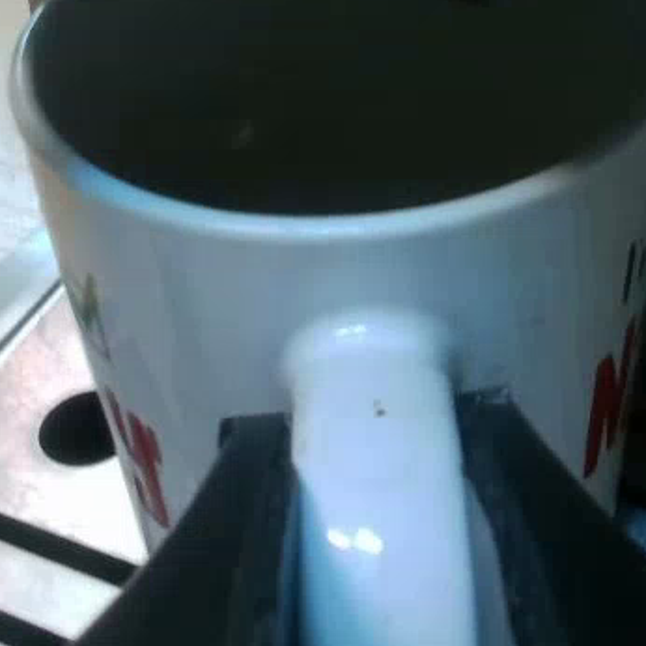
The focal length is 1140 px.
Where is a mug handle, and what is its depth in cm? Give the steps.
Location: (378, 450)
Edge pixels: (299, 490), (463, 480)
Size in pixels = sqrt((463 - 299)^2 + (490 - 480)^2) = 164 px
True size ≈ 1.5 cm
Distance from the camera = focal length * true size / size in pixels = 1140 * 1.5 / 164 = 10.4 cm
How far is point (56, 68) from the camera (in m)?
0.145
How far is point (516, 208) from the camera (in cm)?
12.0
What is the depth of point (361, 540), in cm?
9.6
